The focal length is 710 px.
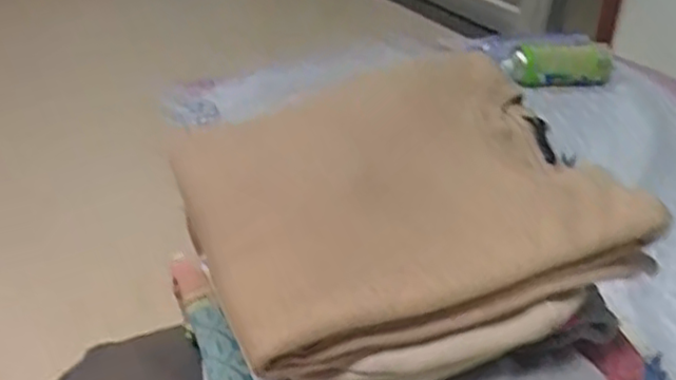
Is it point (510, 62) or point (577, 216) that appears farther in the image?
point (510, 62)

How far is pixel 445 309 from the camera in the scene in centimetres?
46.6

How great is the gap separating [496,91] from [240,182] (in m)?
0.303

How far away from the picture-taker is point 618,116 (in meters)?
1.321

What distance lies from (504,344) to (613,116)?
3.121 ft

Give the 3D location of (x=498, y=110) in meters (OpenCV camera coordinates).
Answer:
(0.140, -0.070, 0.623)

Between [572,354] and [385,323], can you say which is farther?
[572,354]

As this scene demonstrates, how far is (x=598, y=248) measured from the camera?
49.5 centimetres

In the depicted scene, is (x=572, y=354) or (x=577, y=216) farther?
(x=572, y=354)

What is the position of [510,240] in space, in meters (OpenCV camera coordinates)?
(0.118, 0.034, 0.486)

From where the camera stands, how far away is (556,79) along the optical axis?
53.75 inches

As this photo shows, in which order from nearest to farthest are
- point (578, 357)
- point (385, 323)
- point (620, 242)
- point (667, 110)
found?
point (385, 323)
point (620, 242)
point (578, 357)
point (667, 110)

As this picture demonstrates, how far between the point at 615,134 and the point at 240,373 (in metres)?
0.892

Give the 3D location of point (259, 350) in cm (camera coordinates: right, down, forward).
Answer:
(-4.6, 9.6, 42.0)

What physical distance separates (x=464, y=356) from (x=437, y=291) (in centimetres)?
5.5

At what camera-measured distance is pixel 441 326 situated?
0.470 meters

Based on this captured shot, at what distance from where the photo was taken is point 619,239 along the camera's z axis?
498mm

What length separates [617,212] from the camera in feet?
1.633

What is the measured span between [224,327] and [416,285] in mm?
259

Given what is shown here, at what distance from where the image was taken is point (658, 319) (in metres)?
0.727

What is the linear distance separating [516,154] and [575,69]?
88.8cm

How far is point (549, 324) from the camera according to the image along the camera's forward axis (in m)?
0.489

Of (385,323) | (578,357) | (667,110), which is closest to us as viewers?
(385,323)
